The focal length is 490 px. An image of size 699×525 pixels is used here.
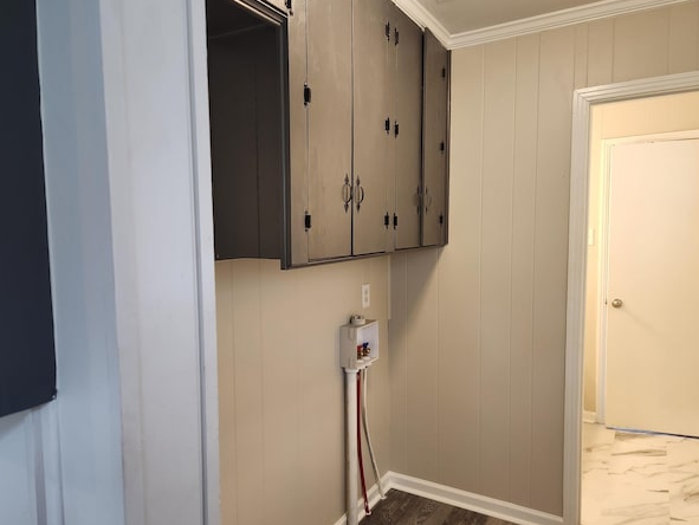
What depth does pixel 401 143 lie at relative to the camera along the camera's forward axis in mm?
2115

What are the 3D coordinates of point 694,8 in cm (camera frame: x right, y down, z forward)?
(146, -107, 210)

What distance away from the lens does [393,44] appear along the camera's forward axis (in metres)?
1.99

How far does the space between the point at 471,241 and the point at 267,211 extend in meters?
1.48

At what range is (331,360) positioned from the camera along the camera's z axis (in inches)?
91.3

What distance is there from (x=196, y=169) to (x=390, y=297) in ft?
7.69

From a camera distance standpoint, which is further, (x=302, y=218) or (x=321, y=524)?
(x=321, y=524)

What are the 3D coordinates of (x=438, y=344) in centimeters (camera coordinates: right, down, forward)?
(49, 46, 274)

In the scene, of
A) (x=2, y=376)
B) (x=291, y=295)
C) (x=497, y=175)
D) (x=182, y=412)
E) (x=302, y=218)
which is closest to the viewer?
(x=2, y=376)

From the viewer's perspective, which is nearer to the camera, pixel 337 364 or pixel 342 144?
pixel 342 144

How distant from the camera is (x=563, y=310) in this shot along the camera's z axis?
2.42m

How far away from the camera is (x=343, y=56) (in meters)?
1.65

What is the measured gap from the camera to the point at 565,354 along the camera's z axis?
243cm

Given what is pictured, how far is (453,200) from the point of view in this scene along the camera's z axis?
2650 mm

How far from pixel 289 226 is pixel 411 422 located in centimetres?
184

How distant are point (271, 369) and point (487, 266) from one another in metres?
1.29

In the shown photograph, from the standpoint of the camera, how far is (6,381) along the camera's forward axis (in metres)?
0.46

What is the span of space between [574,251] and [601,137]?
1.81 meters

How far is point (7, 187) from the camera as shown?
18.0 inches

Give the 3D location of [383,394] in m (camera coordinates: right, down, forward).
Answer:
(0.20, 0.76, 2.82)

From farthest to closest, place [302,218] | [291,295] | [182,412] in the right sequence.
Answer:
[291,295] → [302,218] → [182,412]

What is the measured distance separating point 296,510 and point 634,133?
345 centimetres

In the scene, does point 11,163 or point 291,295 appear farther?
point 291,295
